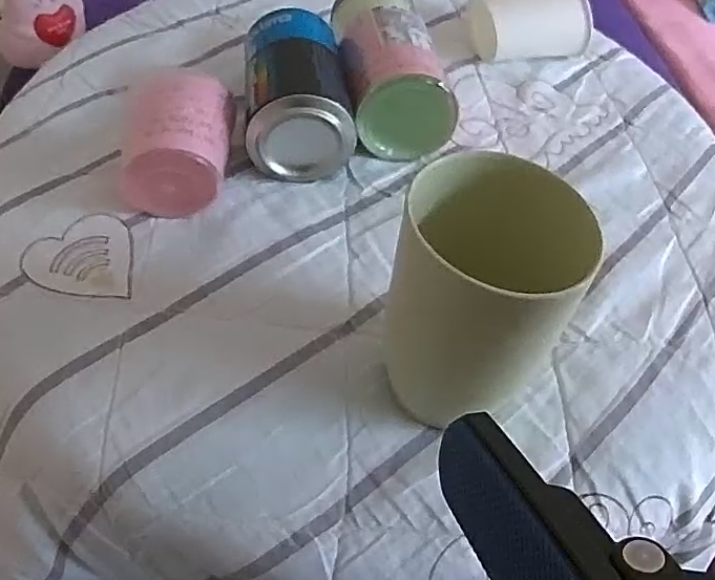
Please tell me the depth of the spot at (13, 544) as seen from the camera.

30 cm

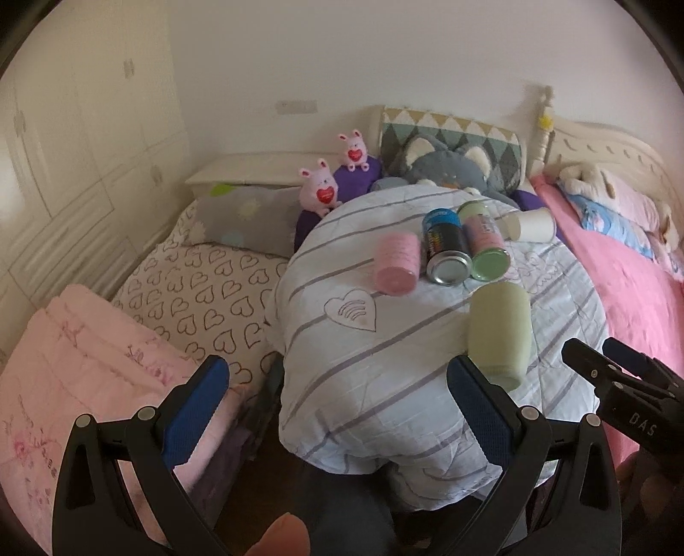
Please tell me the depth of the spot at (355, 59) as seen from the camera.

95 cm

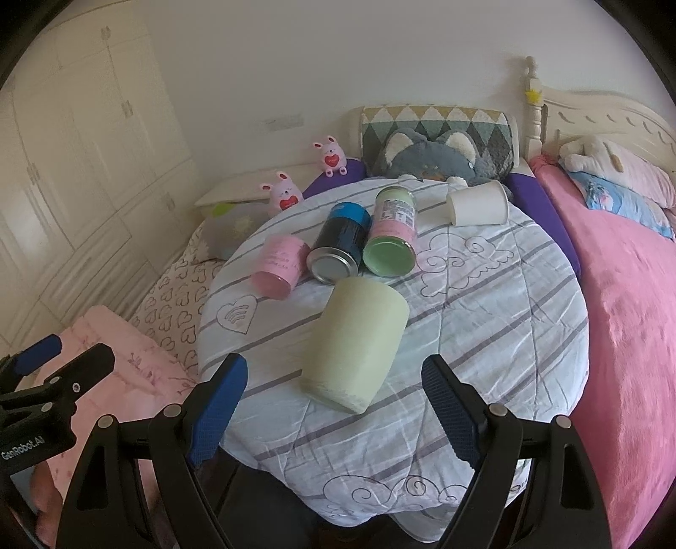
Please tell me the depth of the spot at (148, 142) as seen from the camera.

128 cm

